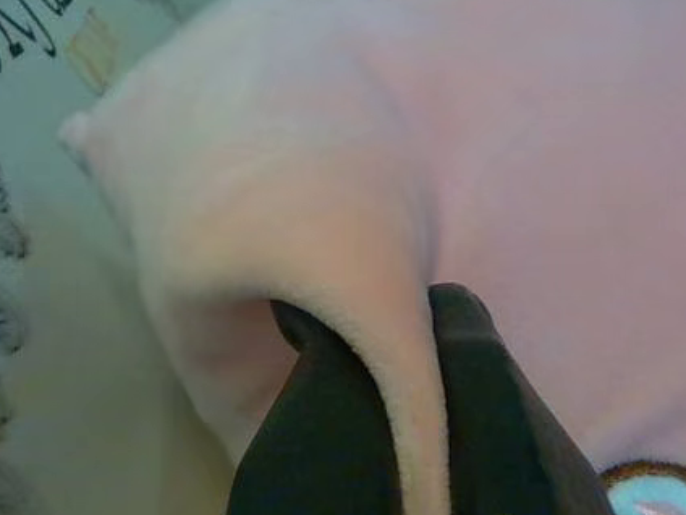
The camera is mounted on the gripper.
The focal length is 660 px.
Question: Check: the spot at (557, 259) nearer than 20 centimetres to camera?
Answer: Yes.

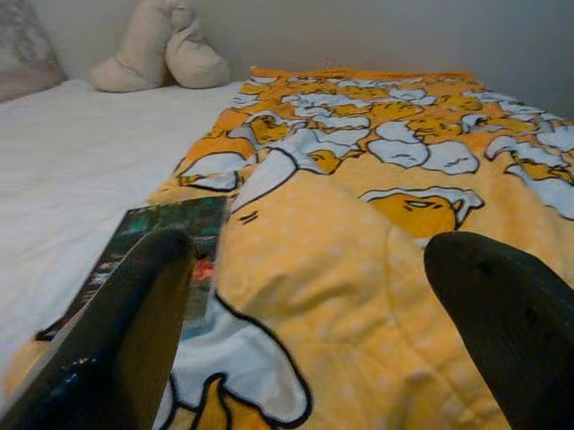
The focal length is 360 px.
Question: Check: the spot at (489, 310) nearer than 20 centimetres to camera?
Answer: Yes.

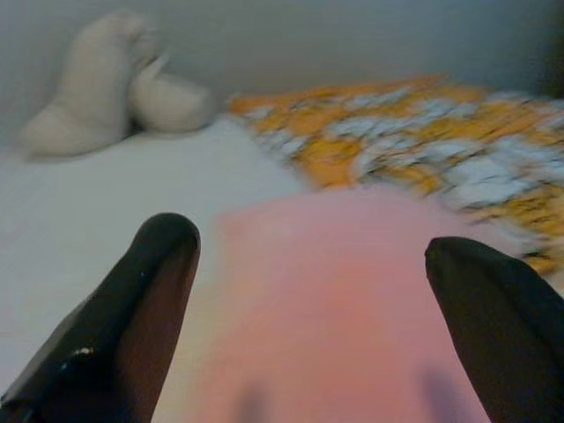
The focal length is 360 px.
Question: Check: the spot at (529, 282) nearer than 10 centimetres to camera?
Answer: Yes.

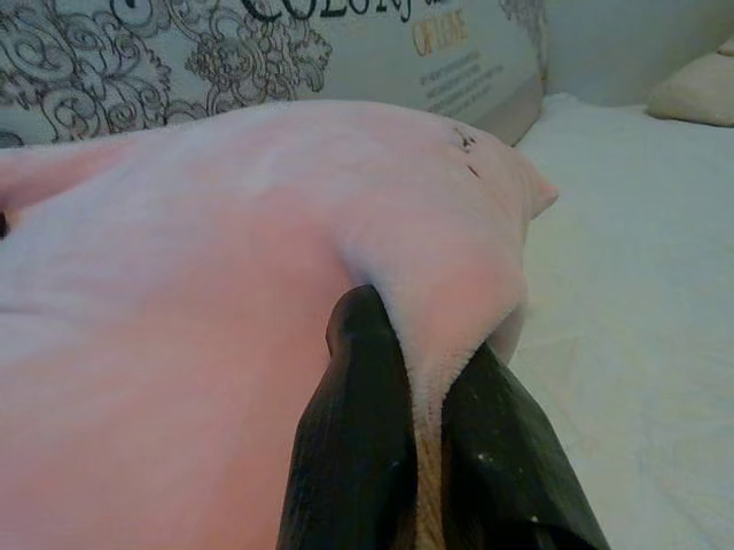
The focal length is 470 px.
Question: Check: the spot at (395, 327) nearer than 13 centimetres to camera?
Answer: Yes.

